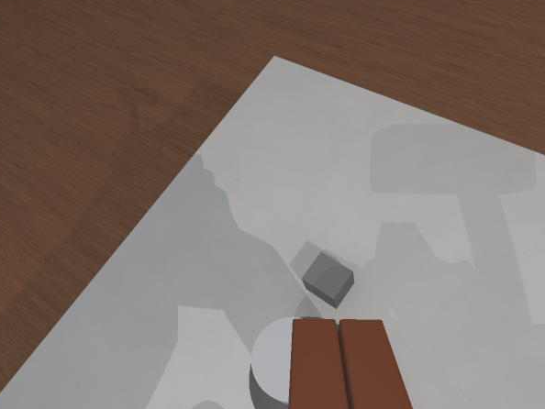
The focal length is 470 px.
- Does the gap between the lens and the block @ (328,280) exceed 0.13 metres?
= Yep
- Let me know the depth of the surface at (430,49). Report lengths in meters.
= 1.463
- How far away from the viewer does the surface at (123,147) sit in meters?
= 1.520
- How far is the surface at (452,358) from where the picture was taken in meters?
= 0.315
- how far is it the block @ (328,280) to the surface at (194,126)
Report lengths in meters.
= 1.246
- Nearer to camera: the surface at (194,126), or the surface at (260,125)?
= surface at (260,125)
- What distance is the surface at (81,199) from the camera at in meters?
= 1.454
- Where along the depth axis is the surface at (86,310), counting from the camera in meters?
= 0.384
